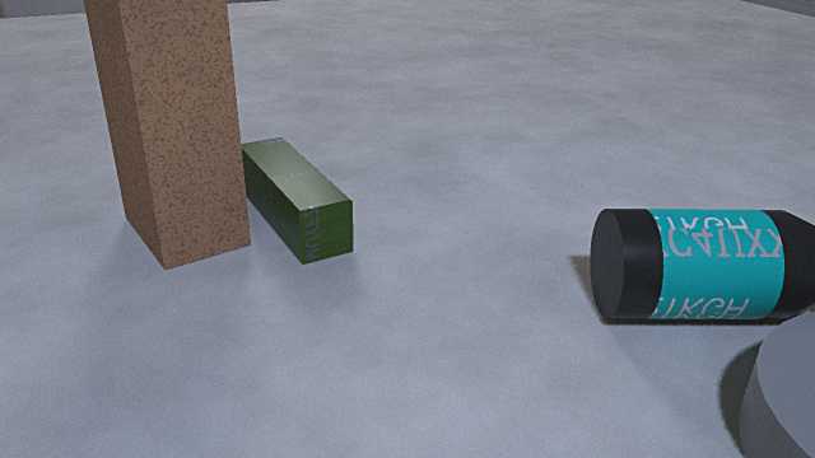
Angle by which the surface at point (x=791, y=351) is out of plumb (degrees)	90°
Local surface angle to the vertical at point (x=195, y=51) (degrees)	0°
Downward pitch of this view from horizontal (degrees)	29°
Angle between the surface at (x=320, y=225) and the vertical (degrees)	0°
